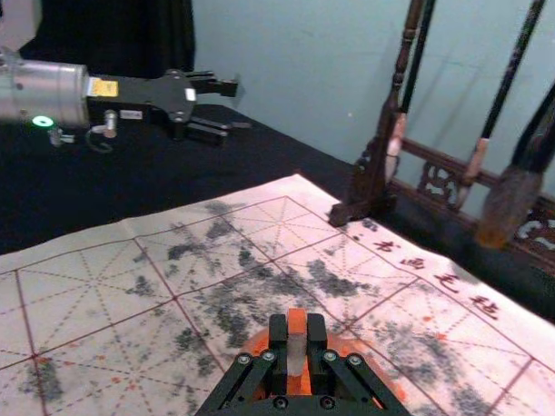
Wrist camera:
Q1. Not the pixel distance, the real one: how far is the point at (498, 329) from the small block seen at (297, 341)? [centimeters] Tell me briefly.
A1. distance from the point at (498, 329) to the small block seen at (297, 341) is roughly 22 centimeters

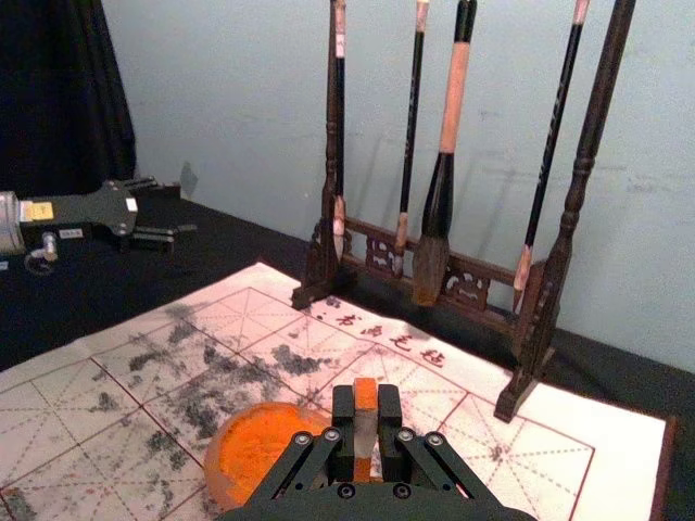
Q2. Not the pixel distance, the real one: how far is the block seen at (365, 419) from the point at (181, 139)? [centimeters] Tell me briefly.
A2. distance from the block seen at (365, 419) to the point at (181, 139) is roughly 82 centimeters

